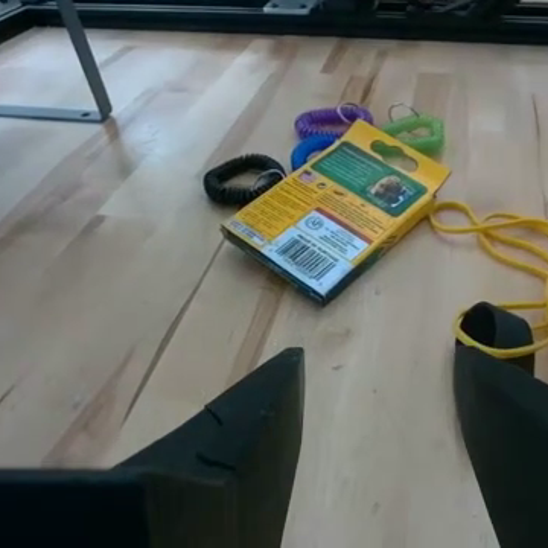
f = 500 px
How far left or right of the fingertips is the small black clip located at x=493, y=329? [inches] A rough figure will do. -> right 2in
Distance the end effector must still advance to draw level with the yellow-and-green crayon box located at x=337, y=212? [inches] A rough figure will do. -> 6in
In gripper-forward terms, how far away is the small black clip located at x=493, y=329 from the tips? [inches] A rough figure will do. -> 3in
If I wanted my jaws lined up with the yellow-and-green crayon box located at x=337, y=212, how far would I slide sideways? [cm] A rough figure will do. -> left 1cm
